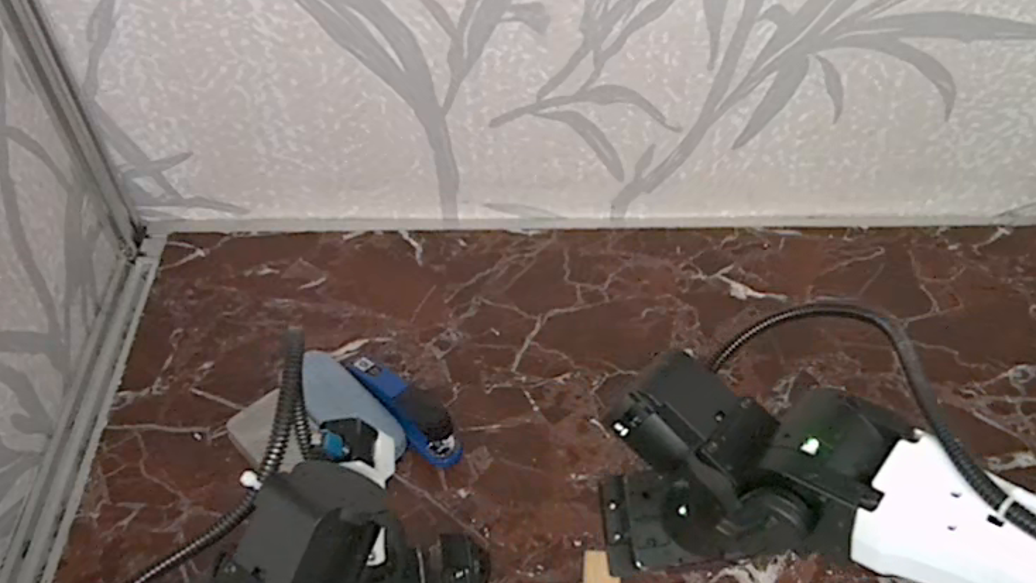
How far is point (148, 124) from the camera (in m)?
1.166
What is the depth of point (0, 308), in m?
1.032
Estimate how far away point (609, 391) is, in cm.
109.4
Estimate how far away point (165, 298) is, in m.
1.177
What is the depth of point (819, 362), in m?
1.118
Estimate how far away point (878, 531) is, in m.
0.517
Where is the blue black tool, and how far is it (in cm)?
(426, 427), 101.2 cm
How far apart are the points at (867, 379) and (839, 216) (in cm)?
26.6
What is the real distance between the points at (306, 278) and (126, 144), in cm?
25.4
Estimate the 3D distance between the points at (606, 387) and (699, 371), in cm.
50.5
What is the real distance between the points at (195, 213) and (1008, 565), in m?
1.062
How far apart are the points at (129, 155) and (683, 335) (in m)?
0.666
